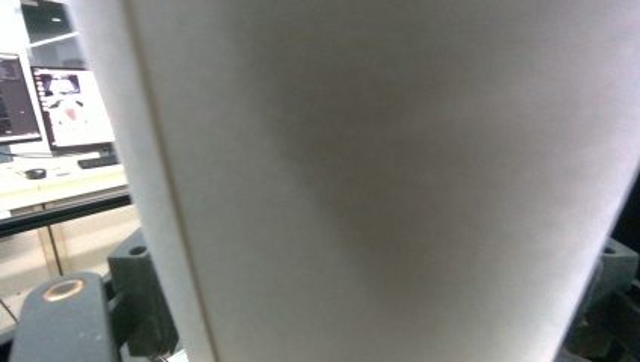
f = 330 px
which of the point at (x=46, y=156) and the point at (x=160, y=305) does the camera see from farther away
point at (x=46, y=156)
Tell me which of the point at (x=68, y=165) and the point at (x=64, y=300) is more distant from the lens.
point at (x=68, y=165)
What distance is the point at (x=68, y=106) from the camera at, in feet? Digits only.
4.7
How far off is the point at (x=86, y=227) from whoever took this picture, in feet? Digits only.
4.3
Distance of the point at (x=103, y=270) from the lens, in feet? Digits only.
4.5
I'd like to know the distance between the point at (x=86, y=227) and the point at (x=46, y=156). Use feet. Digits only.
1.3
